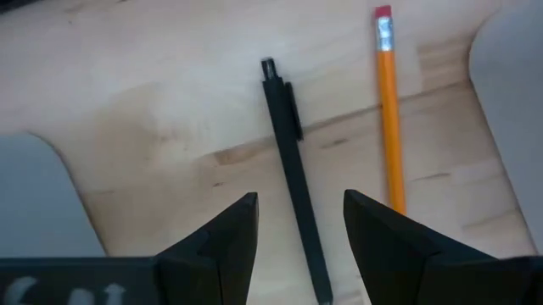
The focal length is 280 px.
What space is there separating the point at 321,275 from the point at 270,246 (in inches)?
1.29

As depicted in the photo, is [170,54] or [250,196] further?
[170,54]

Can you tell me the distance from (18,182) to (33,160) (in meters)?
0.016

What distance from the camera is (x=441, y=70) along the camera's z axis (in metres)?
0.134

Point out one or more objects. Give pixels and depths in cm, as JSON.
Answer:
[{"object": "orange pencil", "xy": [389, 110], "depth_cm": 13.4}]

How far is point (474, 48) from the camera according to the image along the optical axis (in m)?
0.128

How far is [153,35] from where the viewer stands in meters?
0.133

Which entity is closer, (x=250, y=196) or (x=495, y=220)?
(x=250, y=196)

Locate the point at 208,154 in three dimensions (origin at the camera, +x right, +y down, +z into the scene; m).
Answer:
(-0.035, 0.000, 0.145)

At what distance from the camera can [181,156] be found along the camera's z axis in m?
0.146

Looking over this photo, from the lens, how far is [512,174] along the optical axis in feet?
0.457

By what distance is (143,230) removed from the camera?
0.155 m

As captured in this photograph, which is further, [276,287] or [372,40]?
[276,287]

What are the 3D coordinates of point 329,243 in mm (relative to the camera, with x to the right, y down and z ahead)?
(31, 50, 154)

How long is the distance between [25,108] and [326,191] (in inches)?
6.45

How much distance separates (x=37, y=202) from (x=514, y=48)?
0.255 m

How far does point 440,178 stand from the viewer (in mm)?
145

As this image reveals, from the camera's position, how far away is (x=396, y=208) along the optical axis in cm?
14.5
